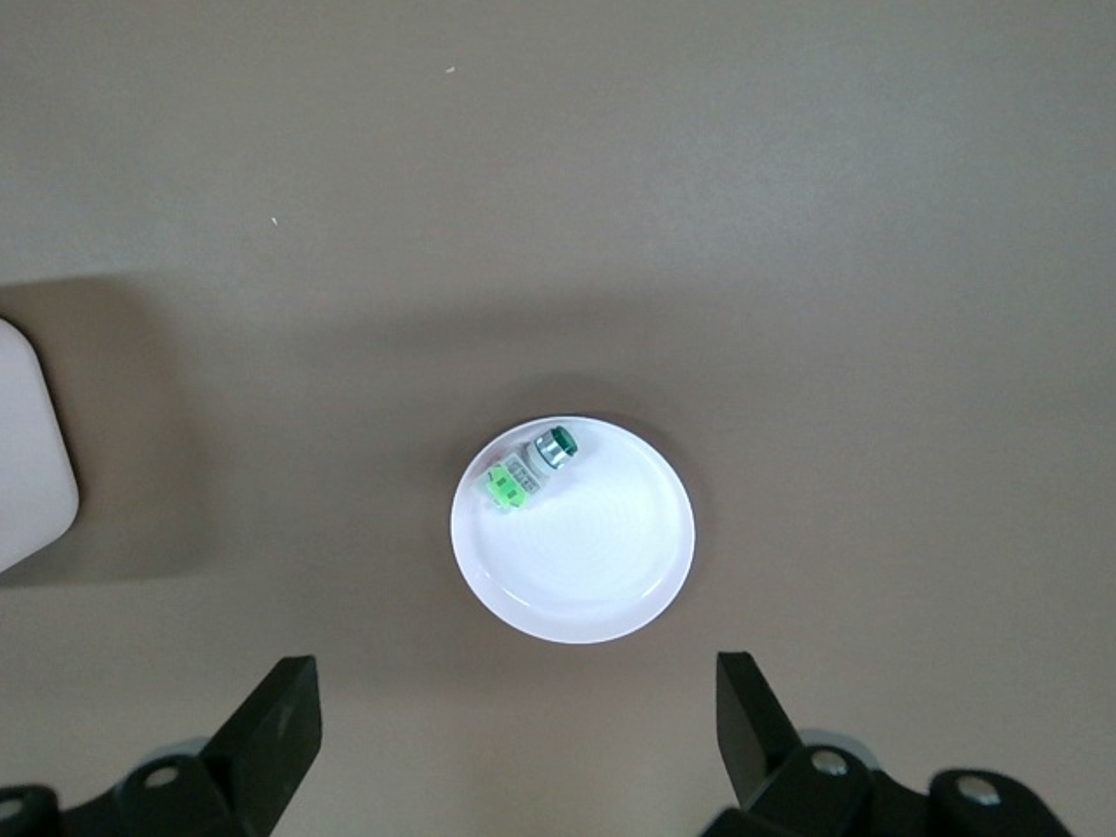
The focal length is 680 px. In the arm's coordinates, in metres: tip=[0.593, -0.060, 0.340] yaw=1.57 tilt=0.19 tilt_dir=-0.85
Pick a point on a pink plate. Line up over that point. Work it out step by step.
Pink plate: at (602, 560)
Where the gripper would land: (608, 392)
Offset right in the picture ≈ -0.004 m
Offset up in the picture ≈ -0.132 m
Picture right, in the arm's axes = (cos(yaw), sin(yaw)) = (cos(1.57), sin(1.57)) = (0.001, 1.000)
Picture up, in the arm's axes = (-sin(yaw), cos(yaw)) = (-1.000, 0.001)
Move = offset right × picture right + offset up × picture up = -0.004 × (0.001, 1.000) + (-0.132) × (-1.000, 0.001) = (0.132, -0.004) m
Target = tip + move = (0.593, -0.060) + (0.132, -0.004) = (0.725, -0.064) m
Distance to move = √(0.132² + (-0.004)²) = 0.132 m
Lined up before moving (within 0.02 m)? 0.132 ≥ 0.02, so no
